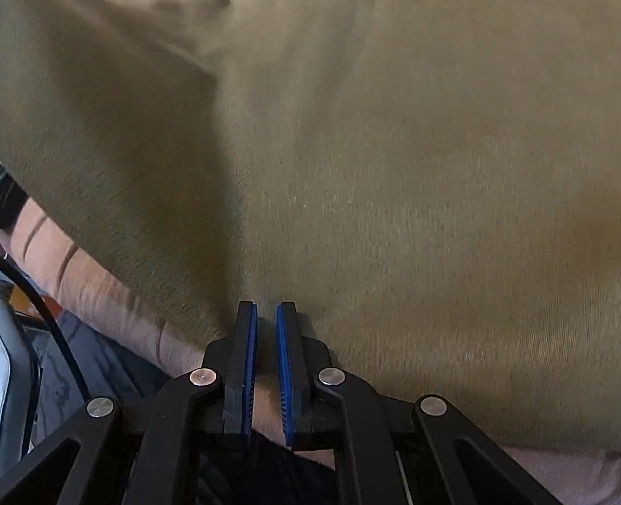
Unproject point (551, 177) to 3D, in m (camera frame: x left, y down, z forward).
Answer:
(-0.096, -0.026, 0.106)

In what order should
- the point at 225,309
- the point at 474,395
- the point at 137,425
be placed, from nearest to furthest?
the point at 137,425 < the point at 474,395 < the point at 225,309

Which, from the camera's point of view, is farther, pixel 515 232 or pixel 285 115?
pixel 285 115

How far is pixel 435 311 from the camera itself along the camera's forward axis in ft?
0.360

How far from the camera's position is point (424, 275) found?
0.116 m

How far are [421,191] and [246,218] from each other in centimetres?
7.6

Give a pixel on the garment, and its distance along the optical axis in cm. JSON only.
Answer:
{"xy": [405, 132], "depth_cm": 14.1}

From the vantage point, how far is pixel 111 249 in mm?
118

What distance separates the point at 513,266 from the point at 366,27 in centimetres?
15.4

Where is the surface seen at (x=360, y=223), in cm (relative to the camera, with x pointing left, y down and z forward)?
(-2.0, -1.1, 13.3)

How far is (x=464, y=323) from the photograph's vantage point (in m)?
0.104

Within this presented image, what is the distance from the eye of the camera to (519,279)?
10.1 cm

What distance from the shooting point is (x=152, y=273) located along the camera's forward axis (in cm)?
12.3

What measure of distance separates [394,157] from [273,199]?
0.056 metres

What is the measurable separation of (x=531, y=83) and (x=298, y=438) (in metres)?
0.170

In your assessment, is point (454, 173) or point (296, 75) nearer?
point (454, 173)

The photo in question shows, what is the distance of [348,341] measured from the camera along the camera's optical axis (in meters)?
0.117

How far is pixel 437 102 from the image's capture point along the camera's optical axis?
13.9 cm
